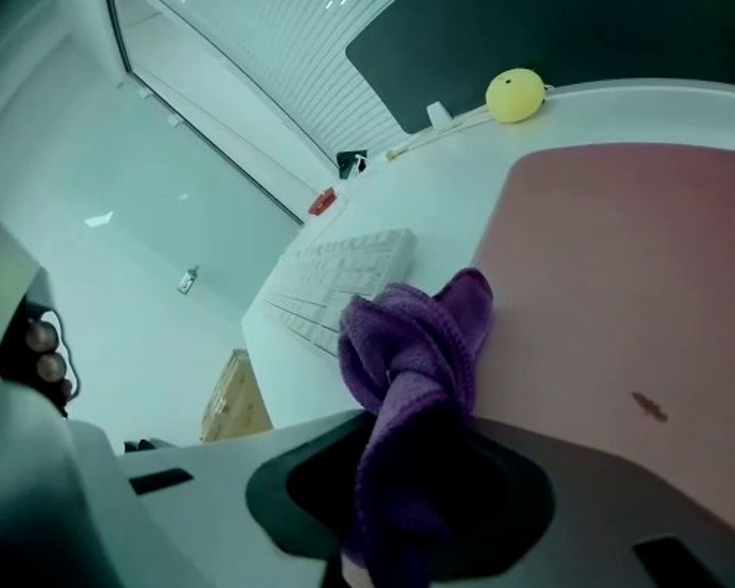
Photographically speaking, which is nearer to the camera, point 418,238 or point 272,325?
point 418,238

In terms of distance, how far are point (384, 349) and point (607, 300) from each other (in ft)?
0.39

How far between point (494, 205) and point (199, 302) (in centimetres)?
176.9

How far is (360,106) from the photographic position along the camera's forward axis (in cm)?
47.0

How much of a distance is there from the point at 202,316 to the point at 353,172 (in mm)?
1474

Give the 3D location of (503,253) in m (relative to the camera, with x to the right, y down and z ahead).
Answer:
(0.095, -0.030, 0.139)

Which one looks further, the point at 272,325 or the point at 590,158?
the point at 272,325

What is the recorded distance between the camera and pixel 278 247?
1.58m

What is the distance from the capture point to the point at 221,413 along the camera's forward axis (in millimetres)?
1385

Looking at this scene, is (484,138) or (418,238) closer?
(418,238)

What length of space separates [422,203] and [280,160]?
1850mm

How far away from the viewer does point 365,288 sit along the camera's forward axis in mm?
184

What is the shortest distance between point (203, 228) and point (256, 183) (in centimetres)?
45.6

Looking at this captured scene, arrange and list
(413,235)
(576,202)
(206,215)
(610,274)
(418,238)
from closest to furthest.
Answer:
(610,274)
(576,202)
(413,235)
(418,238)
(206,215)

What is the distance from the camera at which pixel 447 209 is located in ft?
0.71

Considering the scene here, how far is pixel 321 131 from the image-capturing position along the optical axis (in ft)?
2.04

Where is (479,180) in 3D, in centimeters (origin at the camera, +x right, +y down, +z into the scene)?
(11.7, -12.5, 20.7)

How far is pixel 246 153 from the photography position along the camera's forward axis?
1.43 m

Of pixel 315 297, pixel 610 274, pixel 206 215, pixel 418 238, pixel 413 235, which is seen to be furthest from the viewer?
pixel 206 215

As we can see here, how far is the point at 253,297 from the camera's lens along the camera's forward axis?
5.150ft

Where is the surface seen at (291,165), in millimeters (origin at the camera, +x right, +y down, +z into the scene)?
(-640, -1045, 1693)

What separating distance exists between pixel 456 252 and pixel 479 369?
0.335 ft

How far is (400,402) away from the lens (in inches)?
3.06
